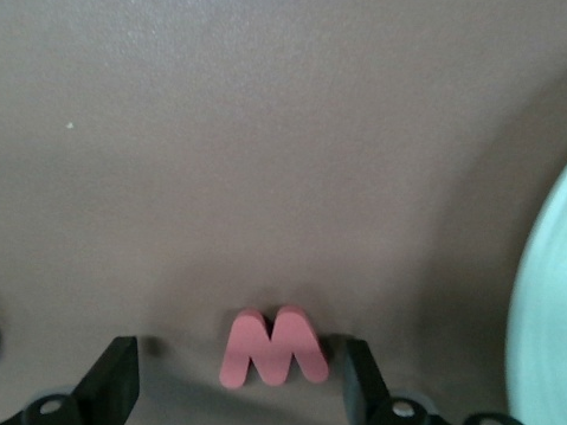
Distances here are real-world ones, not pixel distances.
Distance between point 284,171 and point 356,295 please

Roughly 5 centimeters

Distance between point 440,401 and point 404,179 please

Roughly 7 centimeters

Distance between point 388,403 and point 465,7 please

Roughly 12 centimeters

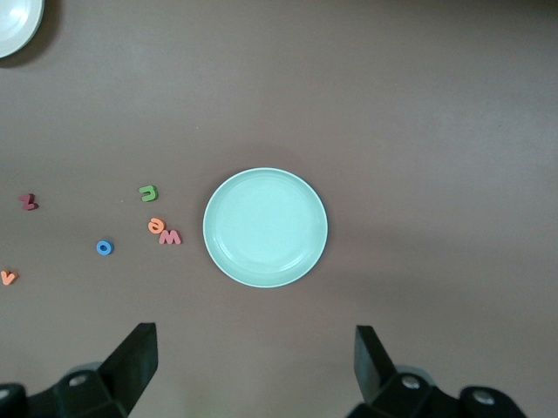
Distance between point 531,237 and point 492,230 please

Roughly 7 centimeters

Distance between point 302,87 and point 235,385 please

Roughly 54 centimeters

Distance between point 207,60 and point 21,142 please

Roughly 33 centimeters

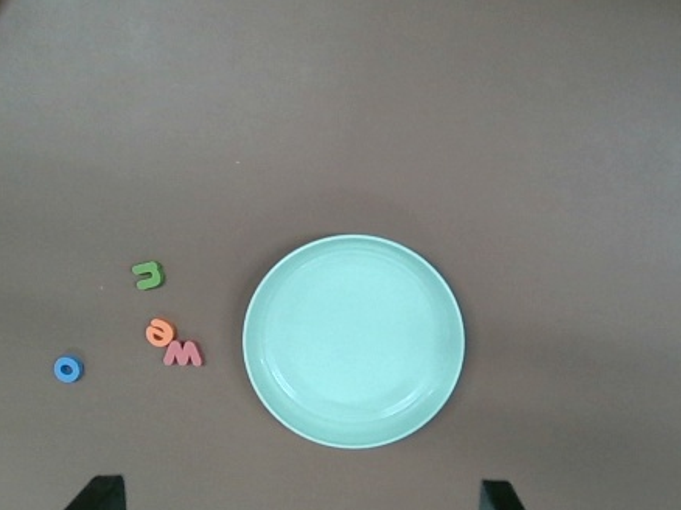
Distance between point 143,216 and point 571,344 please

Roughly 41 centimeters

Distance between point 460,61 and point 678,328 please

Roughly 32 centimeters

Distance between point 42,164 and point 375,406 please

Roughly 38 centimeters

